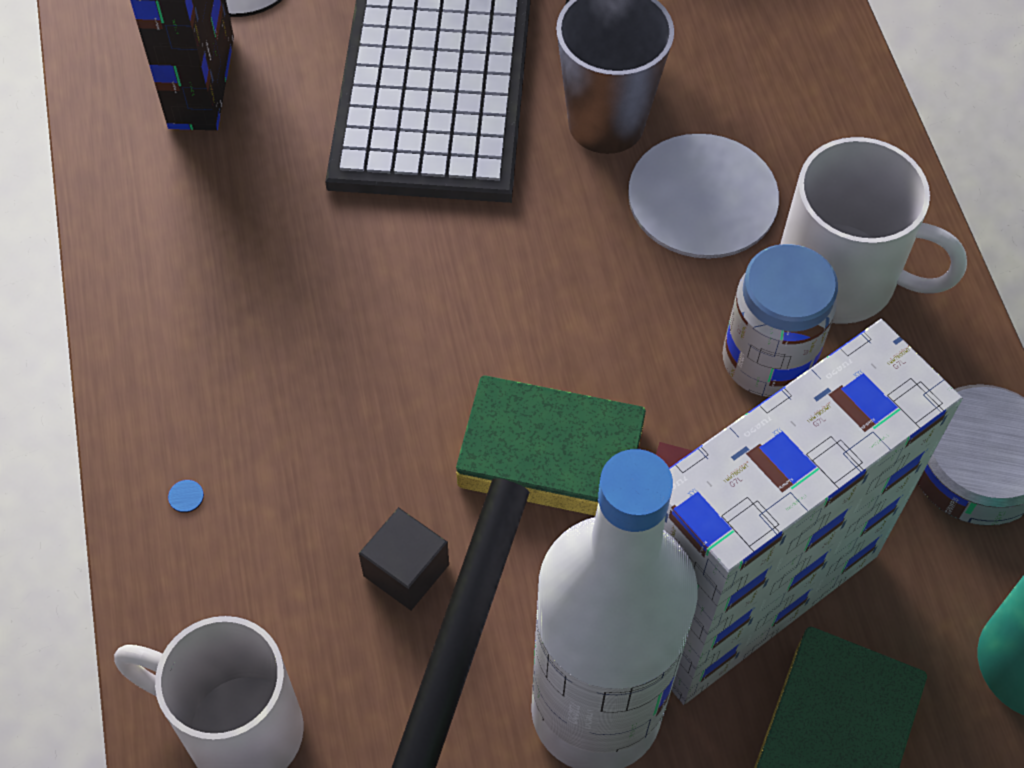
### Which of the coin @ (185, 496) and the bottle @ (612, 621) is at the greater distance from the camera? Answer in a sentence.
Of the coin @ (185, 496) and the bottle @ (612, 621), the camera is farther from the coin.

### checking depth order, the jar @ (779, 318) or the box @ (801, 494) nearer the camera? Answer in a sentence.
Of the jar @ (779, 318) and the box @ (801, 494), the one in front from the camera's view is the box.

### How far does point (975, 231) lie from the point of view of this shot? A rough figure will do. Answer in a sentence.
Along the camera's viewing axis, point (975, 231) is 2.16 m out.

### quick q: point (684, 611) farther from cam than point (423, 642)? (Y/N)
N

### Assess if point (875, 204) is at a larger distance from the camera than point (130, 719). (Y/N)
Y

